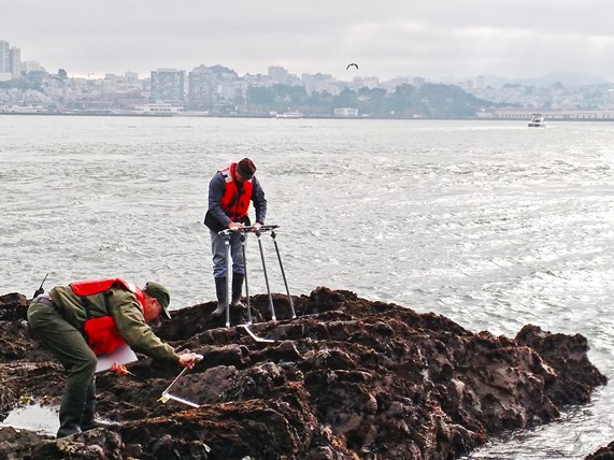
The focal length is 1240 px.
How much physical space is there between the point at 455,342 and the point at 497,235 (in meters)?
15.3

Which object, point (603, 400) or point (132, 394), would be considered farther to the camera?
point (603, 400)

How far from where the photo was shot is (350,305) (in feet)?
38.8

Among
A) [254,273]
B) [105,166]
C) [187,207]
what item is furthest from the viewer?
[105,166]

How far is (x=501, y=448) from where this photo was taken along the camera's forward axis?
9619 mm

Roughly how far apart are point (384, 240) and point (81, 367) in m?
18.3

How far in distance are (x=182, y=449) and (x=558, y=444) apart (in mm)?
3833

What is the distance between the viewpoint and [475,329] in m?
15.5

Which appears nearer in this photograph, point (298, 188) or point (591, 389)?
point (591, 389)

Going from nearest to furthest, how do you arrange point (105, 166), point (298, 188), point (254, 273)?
point (254, 273), point (298, 188), point (105, 166)

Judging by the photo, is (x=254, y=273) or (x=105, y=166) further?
(x=105, y=166)

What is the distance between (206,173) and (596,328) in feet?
113

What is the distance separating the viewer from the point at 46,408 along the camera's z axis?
882 centimetres

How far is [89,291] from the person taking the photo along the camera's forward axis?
731 centimetres

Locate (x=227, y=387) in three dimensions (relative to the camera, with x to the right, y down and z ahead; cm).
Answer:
(-53, 106, 839)

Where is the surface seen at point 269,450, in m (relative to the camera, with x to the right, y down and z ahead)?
(-0.23, 1.33, 7.51)

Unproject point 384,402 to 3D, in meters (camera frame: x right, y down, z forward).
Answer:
(0.55, 1.22, 8.75)

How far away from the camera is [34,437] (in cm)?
739

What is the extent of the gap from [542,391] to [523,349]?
1.83 ft

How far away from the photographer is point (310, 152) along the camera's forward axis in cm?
7310

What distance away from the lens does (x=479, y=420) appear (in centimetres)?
992

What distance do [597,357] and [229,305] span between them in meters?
4.67

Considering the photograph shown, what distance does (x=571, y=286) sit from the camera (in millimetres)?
18932
